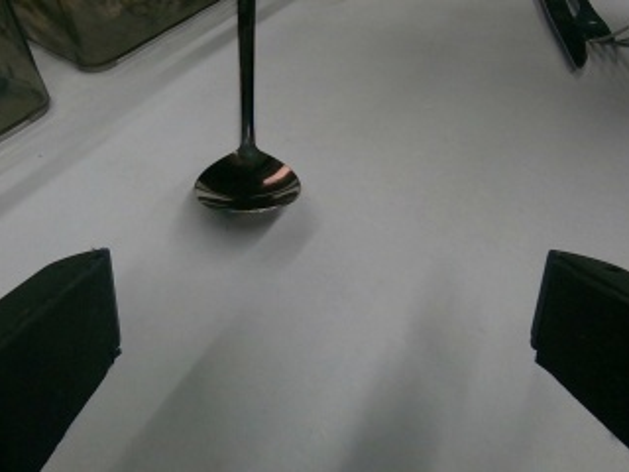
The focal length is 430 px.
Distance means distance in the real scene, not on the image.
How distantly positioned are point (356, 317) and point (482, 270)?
2.00 inches

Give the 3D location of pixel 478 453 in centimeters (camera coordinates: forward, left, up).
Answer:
(11.7, -4.4, -5.8)

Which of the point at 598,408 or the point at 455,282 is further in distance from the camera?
the point at 455,282

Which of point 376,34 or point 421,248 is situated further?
point 376,34

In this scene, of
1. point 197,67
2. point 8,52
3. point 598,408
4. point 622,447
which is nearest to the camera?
point 598,408

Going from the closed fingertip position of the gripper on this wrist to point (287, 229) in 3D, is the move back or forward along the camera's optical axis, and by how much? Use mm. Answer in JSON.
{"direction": "forward", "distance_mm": 39}

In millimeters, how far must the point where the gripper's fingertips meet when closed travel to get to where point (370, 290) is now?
35

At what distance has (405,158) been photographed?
0.184m

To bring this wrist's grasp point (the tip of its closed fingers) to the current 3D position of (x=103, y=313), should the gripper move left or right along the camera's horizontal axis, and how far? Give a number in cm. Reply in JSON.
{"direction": "left", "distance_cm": 4.0}

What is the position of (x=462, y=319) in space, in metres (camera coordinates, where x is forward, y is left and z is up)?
(0.141, -0.048, -0.027)

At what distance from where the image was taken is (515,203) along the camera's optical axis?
175mm

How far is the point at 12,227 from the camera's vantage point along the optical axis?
0.453 ft

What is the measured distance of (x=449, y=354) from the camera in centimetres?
13.3

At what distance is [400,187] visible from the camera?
0.567 ft

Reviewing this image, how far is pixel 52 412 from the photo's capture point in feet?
0.198

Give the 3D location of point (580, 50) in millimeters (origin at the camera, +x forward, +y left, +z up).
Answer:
(245, -147, 103)

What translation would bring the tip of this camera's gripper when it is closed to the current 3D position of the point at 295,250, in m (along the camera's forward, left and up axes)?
(0.034, 0.009, 0.002)

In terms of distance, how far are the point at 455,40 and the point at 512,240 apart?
14.3cm

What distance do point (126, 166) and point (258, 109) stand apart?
63 mm

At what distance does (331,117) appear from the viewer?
194 millimetres

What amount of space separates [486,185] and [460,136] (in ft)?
0.099

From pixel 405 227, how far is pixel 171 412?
0.101 m

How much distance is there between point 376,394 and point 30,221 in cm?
12.7

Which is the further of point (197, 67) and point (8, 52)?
point (197, 67)

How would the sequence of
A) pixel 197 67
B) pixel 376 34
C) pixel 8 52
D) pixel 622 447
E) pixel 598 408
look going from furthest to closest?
pixel 376 34
pixel 197 67
pixel 8 52
pixel 622 447
pixel 598 408

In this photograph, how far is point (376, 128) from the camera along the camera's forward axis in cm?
19.3

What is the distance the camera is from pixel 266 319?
0.131 meters
